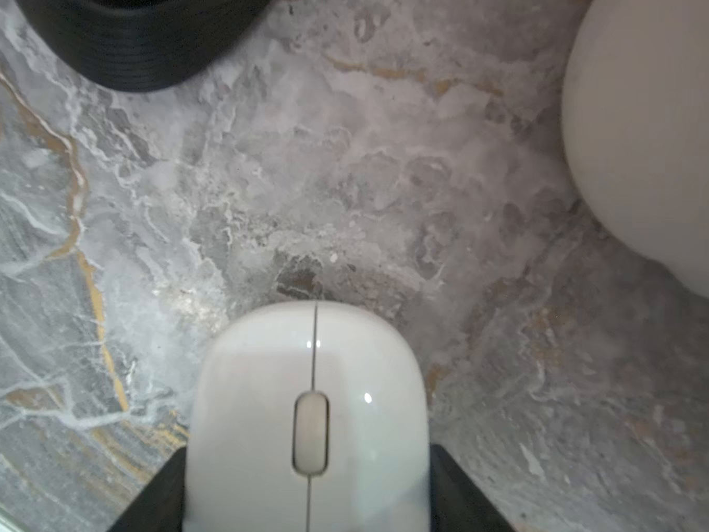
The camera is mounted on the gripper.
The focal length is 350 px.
- How far from the white mouse near (x=307, y=421) is the spot at (x=173, y=374)? Tell me briefly.
- Around 5.5 cm, point to point.
- Out of the spot at (x=420, y=84) and the white mouse near (x=307, y=421), which one is the farther away? Answer in a sentence.
- The spot at (x=420, y=84) is the more distant one.
- does the spot at (x=278, y=493) sit further than 3 cm away from the lens
- yes
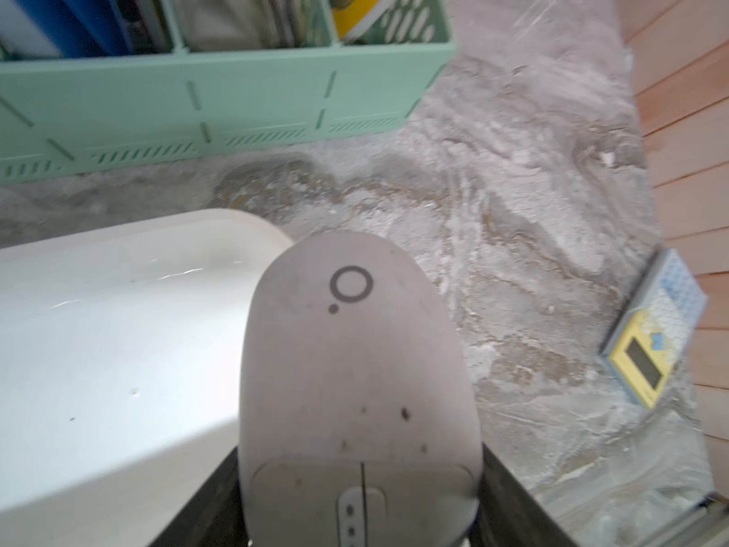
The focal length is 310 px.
- How far from the grey rounded plastic mouse near (x=355, y=369) is the spot at (x=311, y=259)? Tell me briefly.
- Around 3.2 cm, point to point.
- Out of the spot at (x=311, y=259) and the spot at (x=90, y=477), which one is the farther away? Answer in a sentence.
- The spot at (x=90, y=477) is the more distant one.
- does the grey rounded plastic mouse near (x=355, y=369) sit further than 10 cm away from the lens
- no
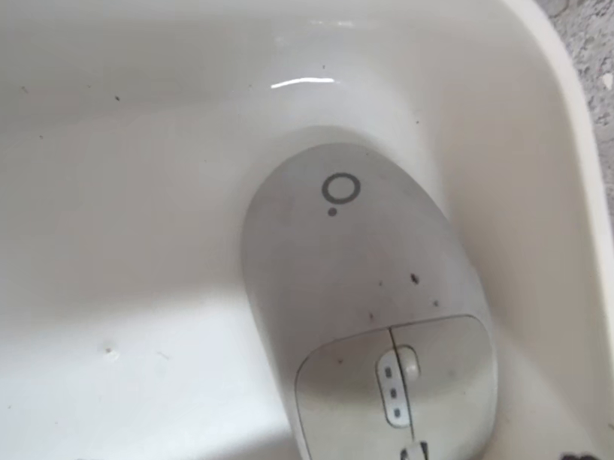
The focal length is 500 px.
- How far from the box near (x=582, y=136) is the grey mouse near (x=372, y=324)? Tell me briefly.
- Around 6.4 cm, point to point.
- Out of the box near (x=582, y=136) and the grey mouse near (x=372, y=324), which one is the farther away? Answer in a sentence.
- The grey mouse is the more distant one.
- does the spot at (x=18, y=389) sit further than 9 cm away from the lens
- yes
